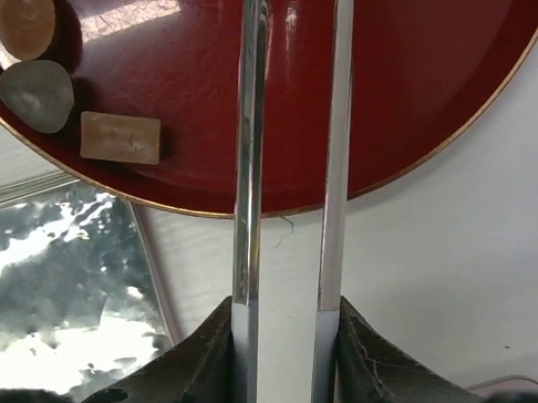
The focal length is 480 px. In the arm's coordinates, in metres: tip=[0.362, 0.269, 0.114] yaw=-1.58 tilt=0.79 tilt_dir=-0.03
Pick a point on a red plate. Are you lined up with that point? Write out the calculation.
Red plate: at (146, 49)
Where the gripper would land if it went straight down: (283, 264)
Error right in the picture ~ -0.068 m
Error up in the picture ~ 0.108 m
Picture right, in the arm's axes = (cos(yaw), sin(yaw)) = (cos(-1.58), sin(-1.58)) = (-0.009, -1.000)
Picture up, in the arm's axes = (-sin(yaw), cos(yaw)) = (1.000, -0.009)
Move = error right * picture right + error up * picture up = -0.068 * (-0.009, -1.000) + 0.108 * (1.000, -0.009) = (0.109, 0.067) m
Goal = tip + move = (0.362, 0.269) + (0.109, 0.067) = (0.471, 0.336) m
Distance to move = sqrt(0.109**2 + 0.067**2) = 0.128 m
Lined up (within 0.02 m)? 0.128 >= 0.02, so no
